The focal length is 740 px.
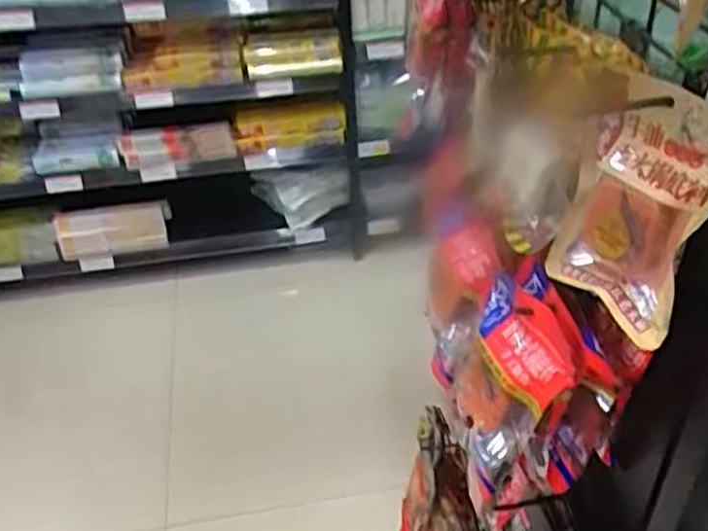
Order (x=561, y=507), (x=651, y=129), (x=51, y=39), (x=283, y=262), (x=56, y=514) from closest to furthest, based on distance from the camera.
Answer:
1. (x=651, y=129)
2. (x=561, y=507)
3. (x=51, y=39)
4. (x=56, y=514)
5. (x=283, y=262)

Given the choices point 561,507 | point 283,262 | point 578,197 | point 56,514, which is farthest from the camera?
point 283,262

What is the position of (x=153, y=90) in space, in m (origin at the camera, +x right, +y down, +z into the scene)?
(-0.448, -0.390, 1.670)

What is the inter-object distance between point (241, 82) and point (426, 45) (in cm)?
111.2

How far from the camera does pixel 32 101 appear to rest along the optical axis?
5.612 feet

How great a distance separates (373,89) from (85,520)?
4.303 ft

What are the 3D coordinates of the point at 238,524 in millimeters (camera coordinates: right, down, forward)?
(-246, 553, 1592)

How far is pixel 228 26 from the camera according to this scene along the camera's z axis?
1.59 metres

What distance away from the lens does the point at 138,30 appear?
1571 millimetres

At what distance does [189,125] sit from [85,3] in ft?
1.30

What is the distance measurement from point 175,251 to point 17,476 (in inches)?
27.16

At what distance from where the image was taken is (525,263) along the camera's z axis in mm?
594

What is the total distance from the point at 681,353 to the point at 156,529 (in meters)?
1.34

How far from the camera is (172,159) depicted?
6.233 feet

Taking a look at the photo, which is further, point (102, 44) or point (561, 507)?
point (102, 44)

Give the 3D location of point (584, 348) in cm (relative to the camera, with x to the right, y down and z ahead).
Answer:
(16.4, 5.9, 52.5)

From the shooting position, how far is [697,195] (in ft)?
1.50

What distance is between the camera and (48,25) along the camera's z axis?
1.59 m

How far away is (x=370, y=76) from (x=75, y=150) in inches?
29.59

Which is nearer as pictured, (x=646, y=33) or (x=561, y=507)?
(x=646, y=33)

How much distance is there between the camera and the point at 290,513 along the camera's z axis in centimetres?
156.9

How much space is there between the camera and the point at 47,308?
6.855 ft

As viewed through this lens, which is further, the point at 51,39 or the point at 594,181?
the point at 51,39
